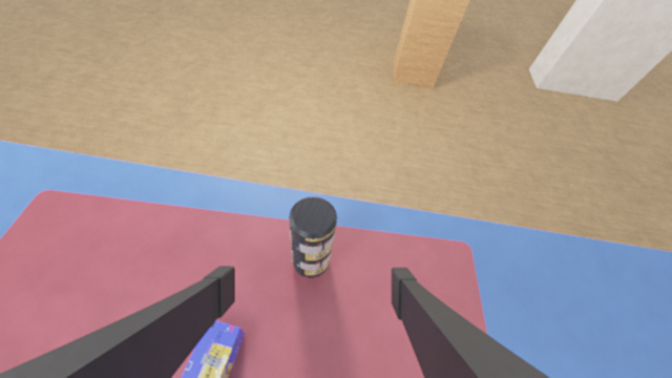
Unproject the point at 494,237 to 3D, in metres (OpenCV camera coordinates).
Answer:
(0.258, 0.080, 0.485)

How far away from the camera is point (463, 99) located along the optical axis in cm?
223.0

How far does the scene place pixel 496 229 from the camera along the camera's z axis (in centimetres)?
49.4

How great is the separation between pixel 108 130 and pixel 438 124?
2063mm

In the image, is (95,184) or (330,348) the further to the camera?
(95,184)

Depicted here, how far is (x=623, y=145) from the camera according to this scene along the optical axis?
6.852 ft

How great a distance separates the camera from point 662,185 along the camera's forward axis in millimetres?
1897

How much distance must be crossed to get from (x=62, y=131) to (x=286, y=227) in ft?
6.53

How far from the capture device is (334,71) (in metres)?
2.28

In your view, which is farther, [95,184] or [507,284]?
[95,184]

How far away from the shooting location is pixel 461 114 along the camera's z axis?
2.12m

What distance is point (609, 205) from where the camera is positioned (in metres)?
1.76

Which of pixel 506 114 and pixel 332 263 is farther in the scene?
pixel 506 114

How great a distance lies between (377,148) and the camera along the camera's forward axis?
185.8 centimetres

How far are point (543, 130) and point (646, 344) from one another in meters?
2.08

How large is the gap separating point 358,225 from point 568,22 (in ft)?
8.74

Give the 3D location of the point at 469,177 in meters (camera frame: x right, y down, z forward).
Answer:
(0.805, -0.066, 1.788)
